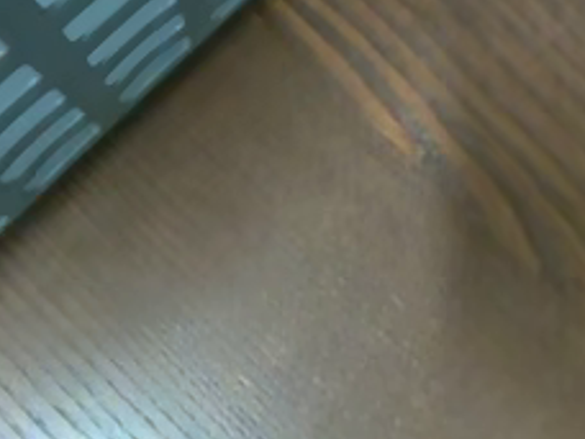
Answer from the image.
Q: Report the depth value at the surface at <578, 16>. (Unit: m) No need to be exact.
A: Approximately 0.31 m.
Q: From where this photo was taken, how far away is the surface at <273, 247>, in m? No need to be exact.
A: Approximately 0.30 m.
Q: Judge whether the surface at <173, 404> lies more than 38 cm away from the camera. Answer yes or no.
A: No.
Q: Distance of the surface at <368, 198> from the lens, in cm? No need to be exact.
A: Approximately 30 cm.
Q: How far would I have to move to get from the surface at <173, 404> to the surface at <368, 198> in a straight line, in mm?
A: Approximately 97 mm.
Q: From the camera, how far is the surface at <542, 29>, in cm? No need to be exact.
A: Approximately 30 cm.
